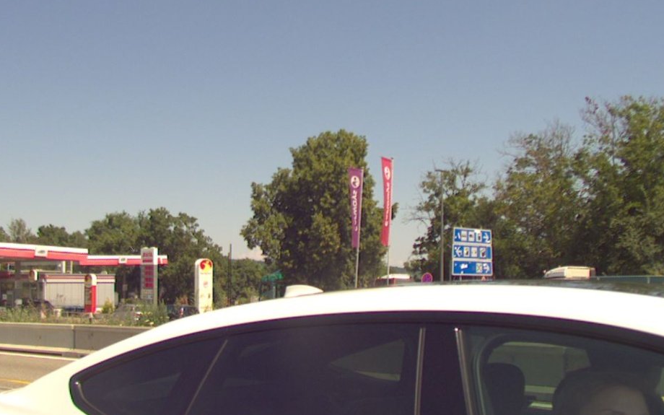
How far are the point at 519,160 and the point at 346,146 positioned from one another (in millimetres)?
17039

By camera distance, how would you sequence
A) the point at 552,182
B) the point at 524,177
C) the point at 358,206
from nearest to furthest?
the point at 358,206, the point at 524,177, the point at 552,182

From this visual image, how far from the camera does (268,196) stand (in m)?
41.1

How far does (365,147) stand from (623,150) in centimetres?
1508

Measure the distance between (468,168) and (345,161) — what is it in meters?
21.9

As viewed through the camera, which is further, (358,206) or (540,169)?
(540,169)

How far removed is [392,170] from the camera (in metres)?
35.7

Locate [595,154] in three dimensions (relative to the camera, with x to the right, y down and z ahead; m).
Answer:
(15.24, -2.86, 45.21)

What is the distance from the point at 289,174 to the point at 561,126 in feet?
68.3

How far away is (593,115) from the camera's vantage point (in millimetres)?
53220

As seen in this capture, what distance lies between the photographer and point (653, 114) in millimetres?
45683

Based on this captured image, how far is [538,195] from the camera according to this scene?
47.0 meters

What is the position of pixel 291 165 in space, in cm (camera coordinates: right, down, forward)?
(-250, -241, 4368)

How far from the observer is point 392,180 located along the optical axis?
35.8 m

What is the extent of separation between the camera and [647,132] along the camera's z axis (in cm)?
4563

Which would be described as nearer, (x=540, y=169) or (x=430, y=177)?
(x=540, y=169)

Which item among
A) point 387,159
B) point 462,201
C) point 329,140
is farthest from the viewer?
point 462,201

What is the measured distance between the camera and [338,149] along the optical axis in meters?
40.8

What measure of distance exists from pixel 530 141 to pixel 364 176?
19257 mm

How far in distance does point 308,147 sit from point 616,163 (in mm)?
17559

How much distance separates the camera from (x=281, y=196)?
41418 mm

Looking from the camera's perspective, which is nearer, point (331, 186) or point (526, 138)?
point (331, 186)

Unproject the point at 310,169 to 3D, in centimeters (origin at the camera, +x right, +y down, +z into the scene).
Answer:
(-127, -201, 4021)
